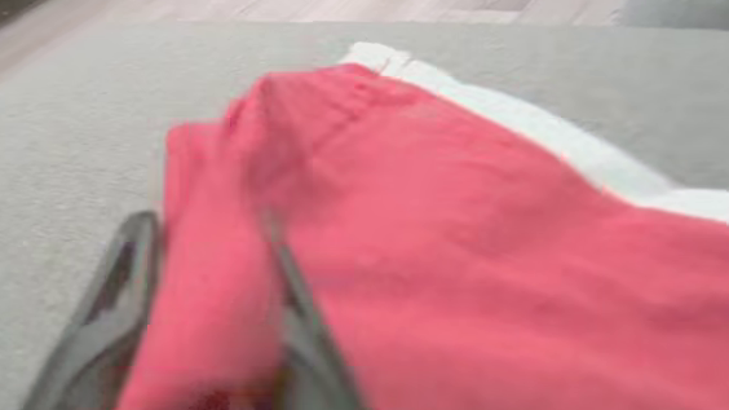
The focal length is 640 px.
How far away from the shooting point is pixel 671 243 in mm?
215

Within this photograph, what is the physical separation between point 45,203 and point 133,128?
6.9 centimetres

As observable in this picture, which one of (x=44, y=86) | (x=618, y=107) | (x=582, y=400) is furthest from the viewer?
(x=44, y=86)

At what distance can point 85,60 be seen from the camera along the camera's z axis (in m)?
0.45

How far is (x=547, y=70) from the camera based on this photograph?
1.022 ft

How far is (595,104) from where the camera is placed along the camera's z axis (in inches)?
11.24

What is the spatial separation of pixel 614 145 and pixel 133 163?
21.3cm

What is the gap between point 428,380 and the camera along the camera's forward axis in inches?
6.99

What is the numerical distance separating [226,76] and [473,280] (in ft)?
0.74

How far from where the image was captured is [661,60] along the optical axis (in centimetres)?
30.2

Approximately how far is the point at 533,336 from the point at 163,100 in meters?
0.26

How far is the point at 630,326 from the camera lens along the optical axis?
0.635 ft

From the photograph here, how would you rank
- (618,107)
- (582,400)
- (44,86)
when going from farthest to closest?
1. (44,86)
2. (618,107)
3. (582,400)

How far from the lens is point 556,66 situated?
1.030 ft

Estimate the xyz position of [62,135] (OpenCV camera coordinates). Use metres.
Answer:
(-0.181, -0.042, 0.359)

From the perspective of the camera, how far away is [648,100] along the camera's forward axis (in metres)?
0.28

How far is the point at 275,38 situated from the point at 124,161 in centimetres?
14.0

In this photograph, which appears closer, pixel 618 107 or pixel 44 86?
pixel 618 107

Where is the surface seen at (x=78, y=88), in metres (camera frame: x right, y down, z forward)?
(-0.195, -0.081, 0.410)

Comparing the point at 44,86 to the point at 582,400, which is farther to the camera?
the point at 44,86

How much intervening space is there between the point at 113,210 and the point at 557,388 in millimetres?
200

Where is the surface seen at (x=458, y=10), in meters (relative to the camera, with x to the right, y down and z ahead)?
(0.167, -0.358, 1.247)
